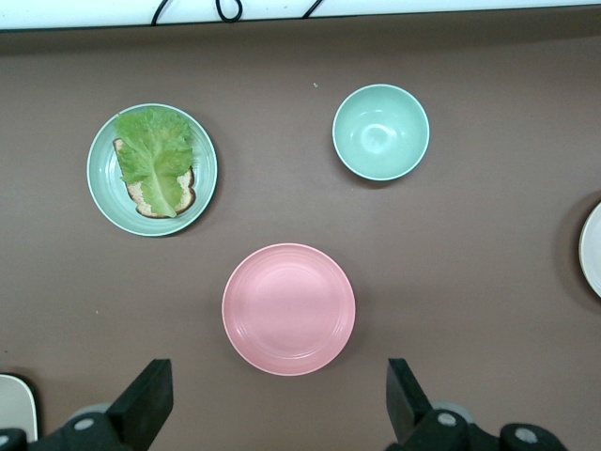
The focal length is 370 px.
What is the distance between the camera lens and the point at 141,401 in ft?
0.401

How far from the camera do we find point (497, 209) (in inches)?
21.76

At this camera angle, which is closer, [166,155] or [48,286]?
[166,155]

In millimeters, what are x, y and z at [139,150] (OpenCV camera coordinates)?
(-243, -117, 537)

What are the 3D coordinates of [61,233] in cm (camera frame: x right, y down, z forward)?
(-38.4, 0.6, 57.2)

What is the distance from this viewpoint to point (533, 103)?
21.73 inches

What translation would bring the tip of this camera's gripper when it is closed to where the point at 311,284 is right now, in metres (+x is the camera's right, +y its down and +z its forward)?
(0.022, 0.021, 0.395)

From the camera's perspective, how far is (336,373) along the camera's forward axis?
560mm

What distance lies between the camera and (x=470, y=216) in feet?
1.817

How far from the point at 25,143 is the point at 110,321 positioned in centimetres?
31.4

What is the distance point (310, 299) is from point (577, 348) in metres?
0.412

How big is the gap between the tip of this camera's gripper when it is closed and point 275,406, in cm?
45.3

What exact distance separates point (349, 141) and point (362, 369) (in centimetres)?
34.9

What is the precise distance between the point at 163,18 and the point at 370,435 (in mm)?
720

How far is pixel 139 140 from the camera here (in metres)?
0.537

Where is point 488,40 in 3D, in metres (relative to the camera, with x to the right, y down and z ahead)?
(0.285, -0.291, 0.555)

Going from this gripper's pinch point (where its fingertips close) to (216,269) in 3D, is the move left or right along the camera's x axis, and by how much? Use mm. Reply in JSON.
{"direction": "left", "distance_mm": 125}

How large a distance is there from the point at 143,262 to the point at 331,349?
0.320 metres

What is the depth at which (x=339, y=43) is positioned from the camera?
1.843 feet

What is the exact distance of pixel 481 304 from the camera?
0.553 metres

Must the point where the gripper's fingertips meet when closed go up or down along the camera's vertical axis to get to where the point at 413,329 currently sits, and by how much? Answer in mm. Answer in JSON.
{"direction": "down", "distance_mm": 90}

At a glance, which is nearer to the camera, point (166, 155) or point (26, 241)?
point (166, 155)

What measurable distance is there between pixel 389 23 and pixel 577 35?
0.938 ft

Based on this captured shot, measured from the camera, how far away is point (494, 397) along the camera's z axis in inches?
21.71
